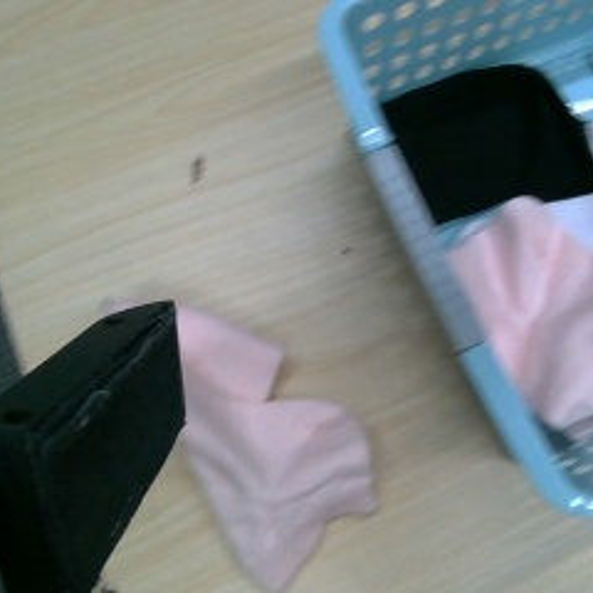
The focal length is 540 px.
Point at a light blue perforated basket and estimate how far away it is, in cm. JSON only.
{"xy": [399, 43], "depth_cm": 24.3}
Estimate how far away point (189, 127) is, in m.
0.285
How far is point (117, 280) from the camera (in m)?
0.265
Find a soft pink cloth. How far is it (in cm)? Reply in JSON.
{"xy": [277, 455], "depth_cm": 25.1}
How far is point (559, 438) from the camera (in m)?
0.229
